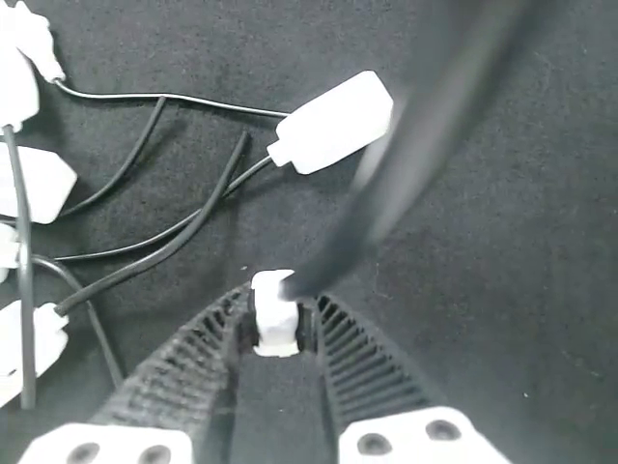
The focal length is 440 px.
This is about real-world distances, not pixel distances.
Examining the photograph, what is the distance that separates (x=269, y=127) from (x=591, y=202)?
14.7 cm

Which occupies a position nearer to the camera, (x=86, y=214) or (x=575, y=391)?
(x=575, y=391)

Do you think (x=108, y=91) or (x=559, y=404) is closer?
(x=559, y=404)

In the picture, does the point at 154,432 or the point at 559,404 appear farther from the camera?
the point at 559,404

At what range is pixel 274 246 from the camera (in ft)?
0.648

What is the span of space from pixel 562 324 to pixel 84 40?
10.27 inches

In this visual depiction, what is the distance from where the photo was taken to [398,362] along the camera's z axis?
92 mm

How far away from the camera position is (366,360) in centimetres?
9.4

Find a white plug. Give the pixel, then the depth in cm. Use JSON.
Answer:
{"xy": [276, 319], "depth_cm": 11.9}

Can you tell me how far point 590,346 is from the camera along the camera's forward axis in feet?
0.592

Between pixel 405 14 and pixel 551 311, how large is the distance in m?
0.152

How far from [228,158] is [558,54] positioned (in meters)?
0.162

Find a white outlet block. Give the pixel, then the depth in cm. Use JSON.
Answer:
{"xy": [332, 123], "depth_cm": 18.2}

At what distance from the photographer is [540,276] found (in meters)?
0.187

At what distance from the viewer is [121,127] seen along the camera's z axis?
8.42 inches

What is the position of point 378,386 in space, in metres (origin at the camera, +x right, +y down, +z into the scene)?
(0.015, 0.032, 0.087)

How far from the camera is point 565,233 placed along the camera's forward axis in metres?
0.190

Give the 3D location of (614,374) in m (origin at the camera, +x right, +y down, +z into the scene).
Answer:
(0.126, 0.061, 0.177)

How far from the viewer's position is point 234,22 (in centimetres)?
22.1
